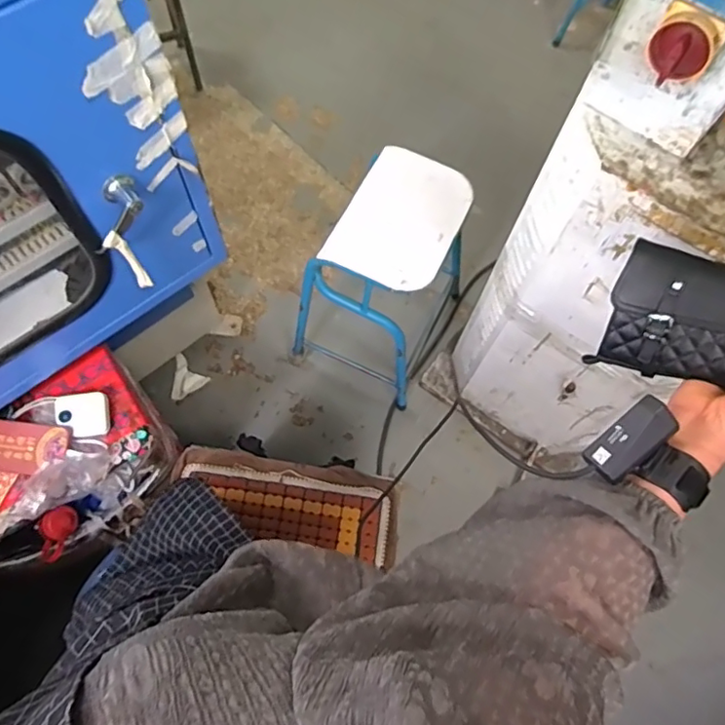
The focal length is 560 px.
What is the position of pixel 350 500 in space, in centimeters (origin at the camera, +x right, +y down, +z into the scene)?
(-1.9, 21.5, 86.9)

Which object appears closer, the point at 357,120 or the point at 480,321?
the point at 480,321

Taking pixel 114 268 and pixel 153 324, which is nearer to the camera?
pixel 114 268

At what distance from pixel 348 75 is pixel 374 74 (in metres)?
0.102

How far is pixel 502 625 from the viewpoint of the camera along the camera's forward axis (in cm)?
35.0

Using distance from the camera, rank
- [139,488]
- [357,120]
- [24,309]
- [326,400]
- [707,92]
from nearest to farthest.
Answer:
[707,92], [24,309], [139,488], [326,400], [357,120]

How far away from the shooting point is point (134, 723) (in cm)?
23.8

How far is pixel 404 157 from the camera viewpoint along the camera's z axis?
1156mm

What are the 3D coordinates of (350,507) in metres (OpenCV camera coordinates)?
(-0.019, 0.224, 0.864)

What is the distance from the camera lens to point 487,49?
2.134 meters

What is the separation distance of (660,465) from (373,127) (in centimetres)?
187.0

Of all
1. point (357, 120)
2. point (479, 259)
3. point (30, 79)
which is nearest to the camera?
point (30, 79)

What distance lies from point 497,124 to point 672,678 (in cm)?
182.0

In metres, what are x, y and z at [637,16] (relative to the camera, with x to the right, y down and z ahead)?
(0.294, -0.370, 0.596)

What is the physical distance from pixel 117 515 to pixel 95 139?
0.673 meters

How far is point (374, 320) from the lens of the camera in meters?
1.179

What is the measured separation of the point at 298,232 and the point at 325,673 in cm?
150.1

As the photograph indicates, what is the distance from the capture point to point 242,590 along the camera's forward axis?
1.411 ft

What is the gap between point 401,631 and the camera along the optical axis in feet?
1.052

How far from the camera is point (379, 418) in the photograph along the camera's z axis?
1.459m

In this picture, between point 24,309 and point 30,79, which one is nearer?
point 30,79

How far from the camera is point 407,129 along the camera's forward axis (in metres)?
2.064

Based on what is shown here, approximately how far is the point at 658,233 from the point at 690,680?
4.181 feet
